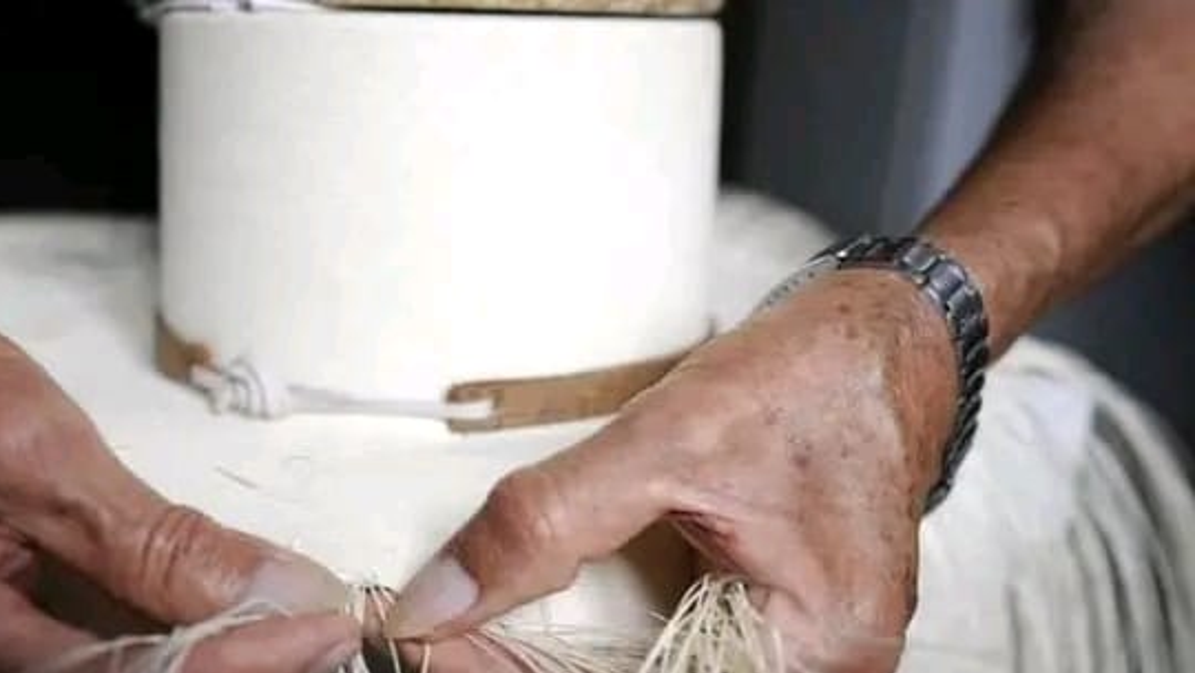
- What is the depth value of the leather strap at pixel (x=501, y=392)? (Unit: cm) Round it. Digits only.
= 75
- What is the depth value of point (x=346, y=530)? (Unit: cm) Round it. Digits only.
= 71
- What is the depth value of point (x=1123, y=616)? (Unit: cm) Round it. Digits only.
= 87
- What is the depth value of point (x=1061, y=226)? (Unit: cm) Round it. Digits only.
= 83
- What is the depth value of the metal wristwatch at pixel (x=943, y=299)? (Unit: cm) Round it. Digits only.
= 76
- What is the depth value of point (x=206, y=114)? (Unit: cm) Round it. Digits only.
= 75
